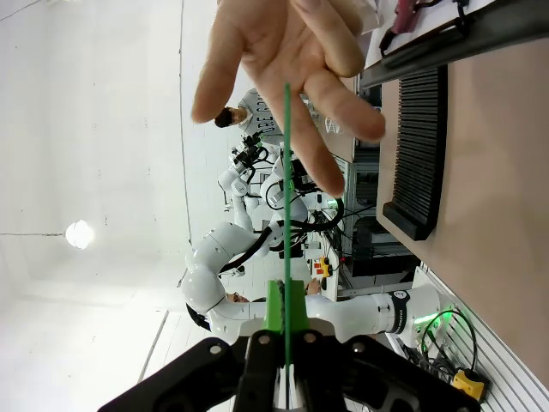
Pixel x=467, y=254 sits 0.467 m from the camera.
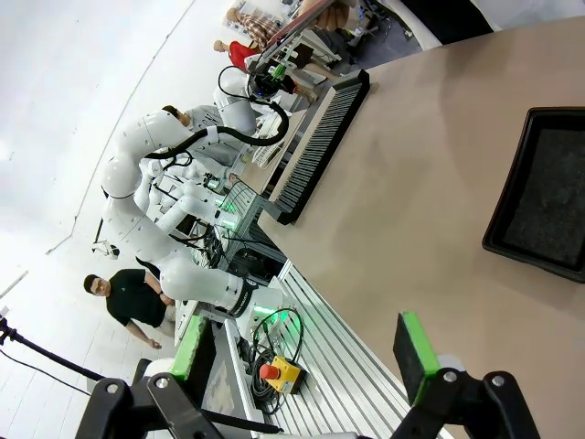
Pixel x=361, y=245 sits 0.573 m from the camera.
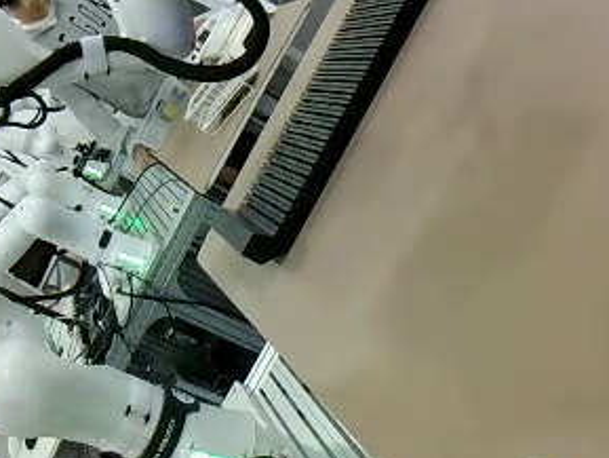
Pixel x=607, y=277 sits 0.434 m from the camera.
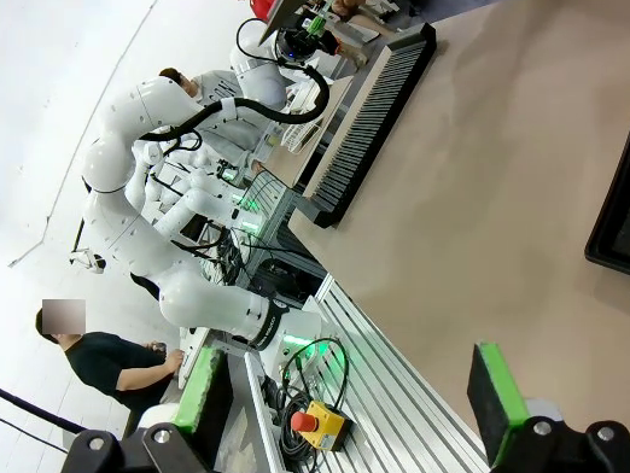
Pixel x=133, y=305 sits 5.011 m from the camera.
